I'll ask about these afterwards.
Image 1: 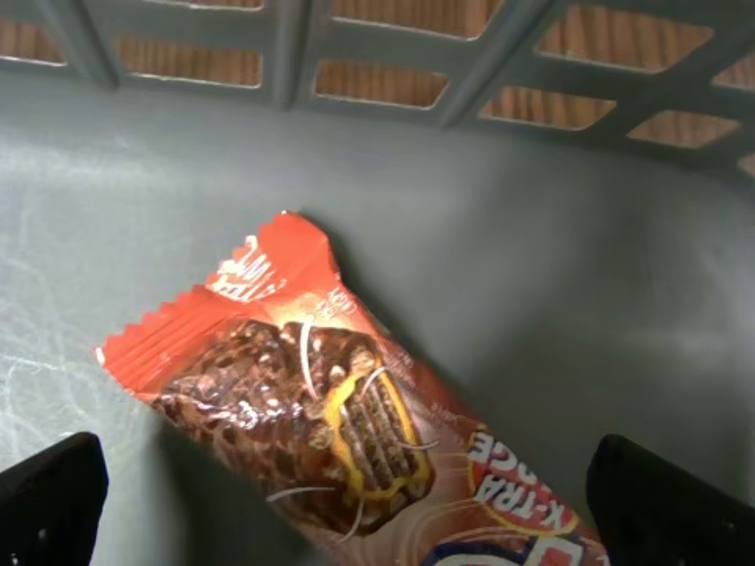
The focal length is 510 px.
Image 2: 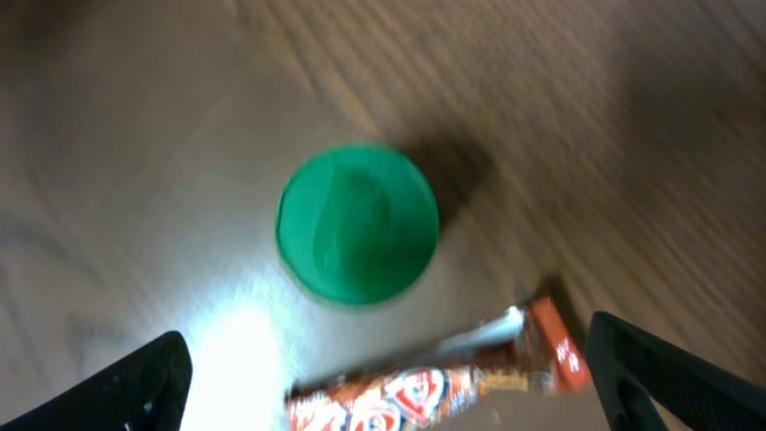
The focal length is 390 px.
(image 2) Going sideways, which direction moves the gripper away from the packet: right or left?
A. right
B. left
B. left
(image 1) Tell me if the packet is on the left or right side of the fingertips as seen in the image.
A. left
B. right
A. left
